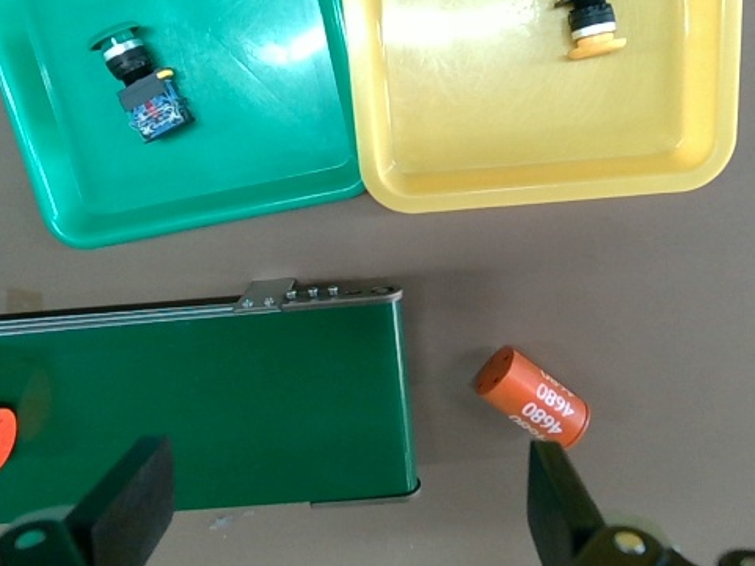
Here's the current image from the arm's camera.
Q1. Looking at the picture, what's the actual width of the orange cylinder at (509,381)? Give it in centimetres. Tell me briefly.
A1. Just about 4.3 cm.

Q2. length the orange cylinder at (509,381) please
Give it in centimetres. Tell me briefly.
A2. Somewhere around 9.0 cm.

